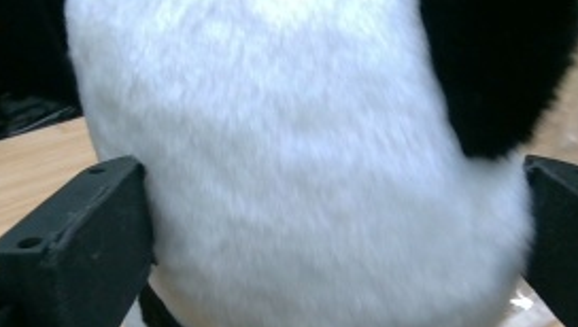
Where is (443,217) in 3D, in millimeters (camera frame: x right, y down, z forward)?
(31, 11, 91)

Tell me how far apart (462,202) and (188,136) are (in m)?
0.056

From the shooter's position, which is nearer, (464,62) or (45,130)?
(464,62)

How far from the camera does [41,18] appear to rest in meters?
1.532

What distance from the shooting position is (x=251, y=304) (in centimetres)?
9.6

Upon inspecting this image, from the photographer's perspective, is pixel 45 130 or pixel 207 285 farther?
pixel 45 130

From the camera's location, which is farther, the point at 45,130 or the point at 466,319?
the point at 45,130

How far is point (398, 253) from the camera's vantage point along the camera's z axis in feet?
0.296

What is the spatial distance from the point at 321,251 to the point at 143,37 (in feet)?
0.191

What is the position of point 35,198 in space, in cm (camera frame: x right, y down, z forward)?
(-20.4, 2.9, 37.5)

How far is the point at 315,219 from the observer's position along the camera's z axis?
0.297 ft

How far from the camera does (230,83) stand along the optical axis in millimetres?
94

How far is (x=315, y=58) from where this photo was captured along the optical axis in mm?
91

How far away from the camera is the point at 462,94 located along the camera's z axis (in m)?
0.090

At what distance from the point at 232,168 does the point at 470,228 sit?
49 millimetres

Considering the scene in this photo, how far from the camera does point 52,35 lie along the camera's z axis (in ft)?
5.122

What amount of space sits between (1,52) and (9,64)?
1.96 inches

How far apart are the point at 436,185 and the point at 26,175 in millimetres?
405

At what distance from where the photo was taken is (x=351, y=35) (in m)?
0.091

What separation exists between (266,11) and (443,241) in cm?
5.8

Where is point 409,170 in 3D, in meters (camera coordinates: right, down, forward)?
(0.023, 0.002, 0.089)
